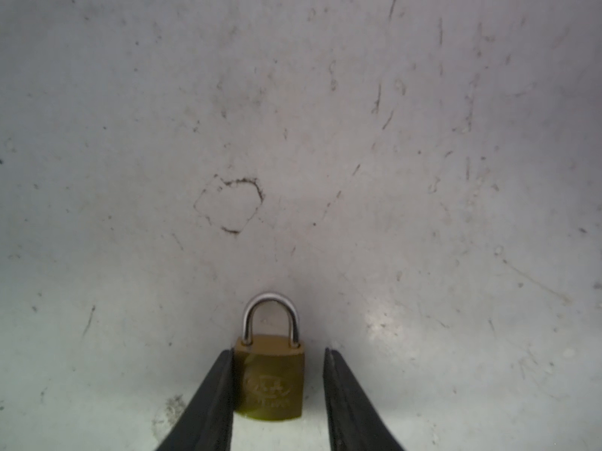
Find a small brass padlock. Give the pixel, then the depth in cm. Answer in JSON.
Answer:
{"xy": [271, 375], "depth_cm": 8.8}

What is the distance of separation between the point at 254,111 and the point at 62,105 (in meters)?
0.068

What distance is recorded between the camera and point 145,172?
8.7cm

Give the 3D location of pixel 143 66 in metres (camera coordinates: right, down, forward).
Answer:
(-0.054, -0.051, 0.082)

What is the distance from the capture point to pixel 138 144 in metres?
0.085

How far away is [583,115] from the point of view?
3.46 inches

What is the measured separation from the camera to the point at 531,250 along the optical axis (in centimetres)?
9.4

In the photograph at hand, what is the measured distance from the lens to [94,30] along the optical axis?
0.079 m

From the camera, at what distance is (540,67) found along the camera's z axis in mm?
86

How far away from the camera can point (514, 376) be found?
101 millimetres

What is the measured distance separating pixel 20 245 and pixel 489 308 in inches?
6.89

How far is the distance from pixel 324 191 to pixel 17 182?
0.369 feet

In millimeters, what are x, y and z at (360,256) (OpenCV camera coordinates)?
(21, 10, 93)

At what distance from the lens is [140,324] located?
9.5cm

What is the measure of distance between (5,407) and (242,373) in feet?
0.349
